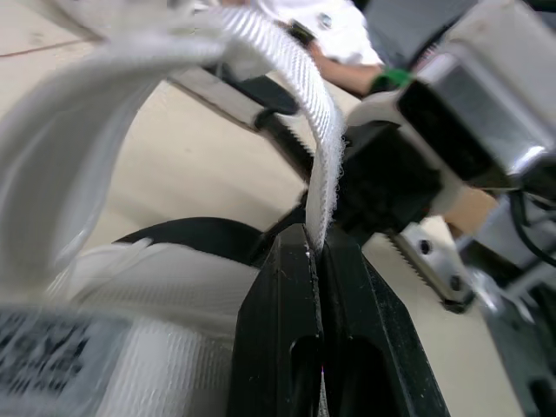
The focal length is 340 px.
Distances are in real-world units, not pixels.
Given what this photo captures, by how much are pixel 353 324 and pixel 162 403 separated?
3.5 cm

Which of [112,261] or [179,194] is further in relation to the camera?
[179,194]

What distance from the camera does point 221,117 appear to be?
0.310 metres

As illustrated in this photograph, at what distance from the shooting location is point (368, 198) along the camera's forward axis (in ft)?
0.413

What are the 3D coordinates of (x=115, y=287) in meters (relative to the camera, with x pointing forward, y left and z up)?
(0.095, 0.045, -0.022)

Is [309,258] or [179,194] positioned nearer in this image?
[309,258]

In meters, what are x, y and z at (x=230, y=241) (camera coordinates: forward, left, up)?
(0.173, 0.024, -0.016)

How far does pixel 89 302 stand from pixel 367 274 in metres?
0.069

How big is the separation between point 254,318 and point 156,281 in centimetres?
5.6

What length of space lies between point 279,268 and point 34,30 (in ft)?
1.047

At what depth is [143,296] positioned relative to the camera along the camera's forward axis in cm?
9.9

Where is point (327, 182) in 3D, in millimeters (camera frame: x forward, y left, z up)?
(84, -12, 6)

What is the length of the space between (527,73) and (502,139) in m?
0.016

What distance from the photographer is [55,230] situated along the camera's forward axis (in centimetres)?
8.5

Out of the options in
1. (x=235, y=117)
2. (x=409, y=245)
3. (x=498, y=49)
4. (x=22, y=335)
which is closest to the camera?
(x=22, y=335)

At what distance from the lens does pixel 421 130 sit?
0.372 feet

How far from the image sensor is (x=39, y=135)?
0.212 feet

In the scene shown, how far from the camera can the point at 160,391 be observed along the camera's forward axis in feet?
0.193

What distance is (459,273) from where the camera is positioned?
0.458 ft

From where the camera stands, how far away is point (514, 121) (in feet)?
0.285

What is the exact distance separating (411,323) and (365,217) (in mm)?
72

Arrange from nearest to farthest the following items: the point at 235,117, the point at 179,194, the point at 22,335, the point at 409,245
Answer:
the point at 22,335
the point at 409,245
the point at 179,194
the point at 235,117
